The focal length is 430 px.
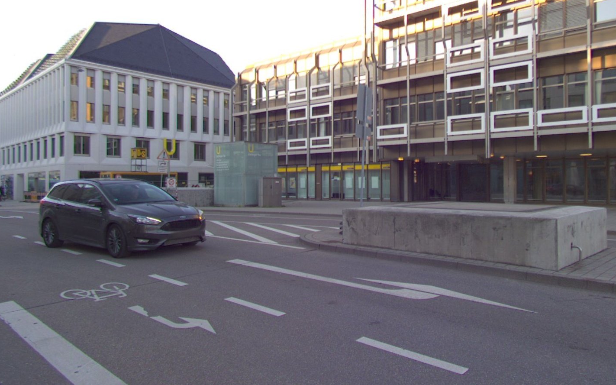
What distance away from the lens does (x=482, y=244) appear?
21.3ft

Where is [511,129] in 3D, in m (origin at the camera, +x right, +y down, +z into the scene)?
(11.09, -3.34, 22.85)

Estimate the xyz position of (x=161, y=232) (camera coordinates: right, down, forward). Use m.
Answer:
(-2.68, 0.72, 8.15)

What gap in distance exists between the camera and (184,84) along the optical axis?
1962 inches

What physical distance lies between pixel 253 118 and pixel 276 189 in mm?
18750

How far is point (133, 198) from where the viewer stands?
10.3m

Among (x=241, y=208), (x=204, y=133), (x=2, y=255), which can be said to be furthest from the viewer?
(x=204, y=133)

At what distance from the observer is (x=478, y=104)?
3016 cm

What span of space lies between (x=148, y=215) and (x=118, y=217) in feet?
1.69

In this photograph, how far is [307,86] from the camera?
117 ft

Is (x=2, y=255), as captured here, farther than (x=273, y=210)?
No

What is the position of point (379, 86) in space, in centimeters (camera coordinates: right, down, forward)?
(493, -706, 2913)

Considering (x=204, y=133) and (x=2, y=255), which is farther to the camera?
(x=204, y=133)

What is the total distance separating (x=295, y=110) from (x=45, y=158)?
28421 mm

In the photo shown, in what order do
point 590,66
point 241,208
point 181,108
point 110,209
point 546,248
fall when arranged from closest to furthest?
1. point 546,248
2. point 110,209
3. point 590,66
4. point 241,208
5. point 181,108

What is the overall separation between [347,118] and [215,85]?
22891 mm

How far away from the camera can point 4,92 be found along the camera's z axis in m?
64.0

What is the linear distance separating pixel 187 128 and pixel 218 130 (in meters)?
4.36

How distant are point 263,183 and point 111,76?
86.9ft

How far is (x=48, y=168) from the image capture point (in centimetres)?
4477

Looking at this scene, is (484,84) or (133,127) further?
(133,127)

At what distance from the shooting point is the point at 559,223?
5729mm

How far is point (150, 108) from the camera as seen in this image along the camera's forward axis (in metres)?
47.3
